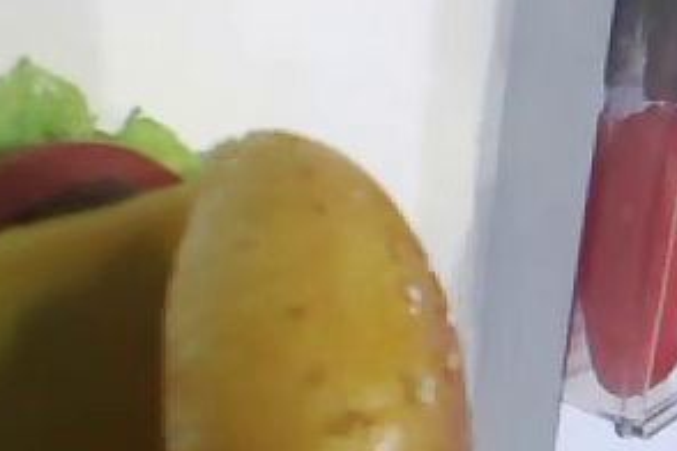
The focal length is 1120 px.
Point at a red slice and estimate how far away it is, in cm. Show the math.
Position in the image: (657, 199)
Edges: (630, 394), (671, 107)
Apparent size = √((671 - 630)² + (394 - 107)²) = 290 px
True size ≈ 7.9 cm
Distance = focal length · true size / apparent size = 1120 · 7.9 / 290 = 30.5 cm
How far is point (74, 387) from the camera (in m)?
0.138
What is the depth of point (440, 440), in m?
0.109
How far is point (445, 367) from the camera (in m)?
0.114
